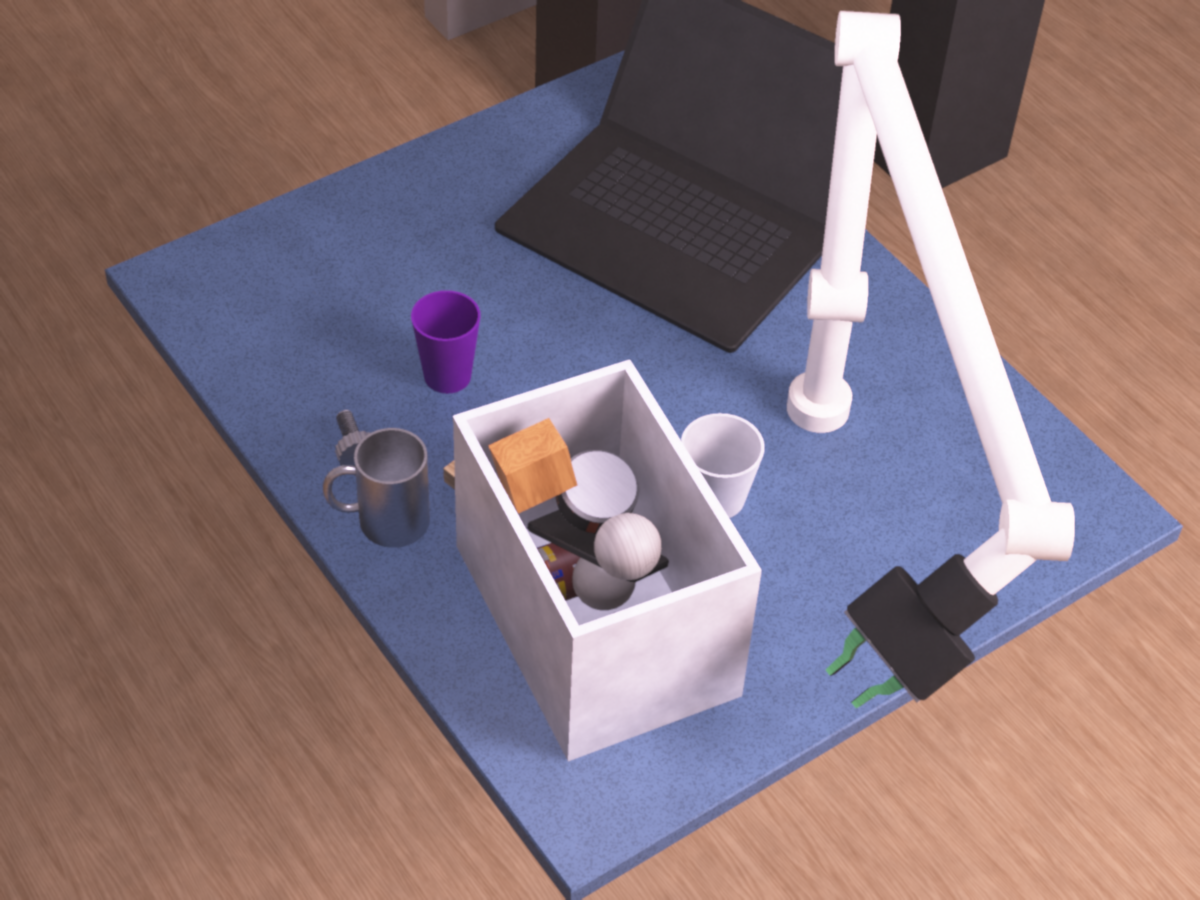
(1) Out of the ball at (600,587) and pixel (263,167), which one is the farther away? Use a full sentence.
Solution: For the ball at (600,587) versus pixel (263,167), the deeper object is pixel (263,167).
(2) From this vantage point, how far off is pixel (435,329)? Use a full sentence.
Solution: From the lens, pixel (435,329) is about 2.50 metres away.
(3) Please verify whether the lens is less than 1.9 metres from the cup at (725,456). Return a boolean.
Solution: False
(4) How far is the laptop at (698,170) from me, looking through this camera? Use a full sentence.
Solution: From where the picture was taken, the laptop at (698,170) is about 2.75 metres away.
